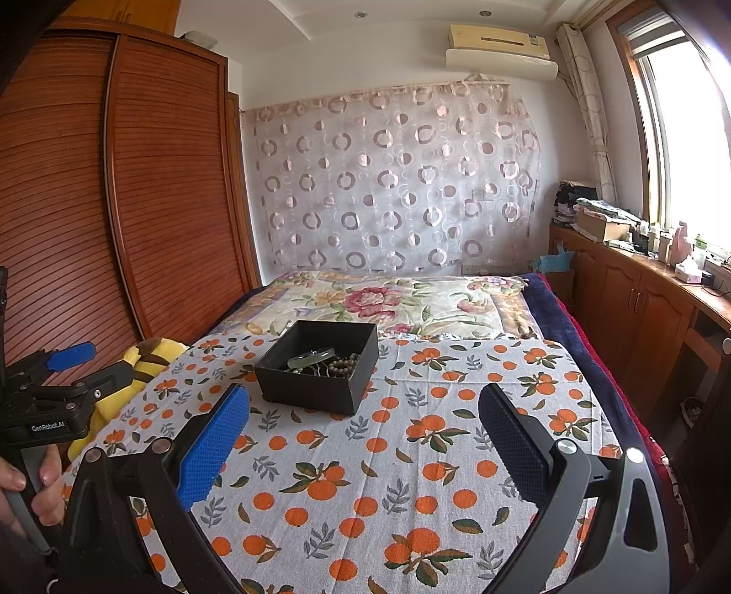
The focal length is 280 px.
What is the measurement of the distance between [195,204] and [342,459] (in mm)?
1235

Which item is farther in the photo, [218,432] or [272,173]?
[272,173]

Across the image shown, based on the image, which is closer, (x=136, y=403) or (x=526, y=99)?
(x=136, y=403)

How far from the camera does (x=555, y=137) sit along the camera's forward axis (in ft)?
5.004

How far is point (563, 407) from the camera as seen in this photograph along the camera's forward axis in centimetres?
26.4

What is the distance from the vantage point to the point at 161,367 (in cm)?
56.4

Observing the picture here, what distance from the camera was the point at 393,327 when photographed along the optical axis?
1.038m

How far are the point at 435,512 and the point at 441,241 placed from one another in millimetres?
2108

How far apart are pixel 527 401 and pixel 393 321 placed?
0.814 metres

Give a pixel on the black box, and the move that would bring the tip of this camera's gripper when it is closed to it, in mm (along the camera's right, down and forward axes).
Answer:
[319, 379], offset (-50, 41, 170)

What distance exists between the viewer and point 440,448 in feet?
0.838

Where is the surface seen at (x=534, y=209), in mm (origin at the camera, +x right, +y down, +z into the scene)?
(1337, -772, 1816)

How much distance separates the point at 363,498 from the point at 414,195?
6.875ft

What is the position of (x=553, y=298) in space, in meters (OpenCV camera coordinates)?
(0.860, -0.045, 1.074)

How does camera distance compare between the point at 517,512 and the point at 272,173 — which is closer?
the point at 517,512

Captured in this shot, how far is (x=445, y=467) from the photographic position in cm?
23.3

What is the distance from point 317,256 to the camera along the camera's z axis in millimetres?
2349

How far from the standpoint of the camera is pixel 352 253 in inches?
89.89
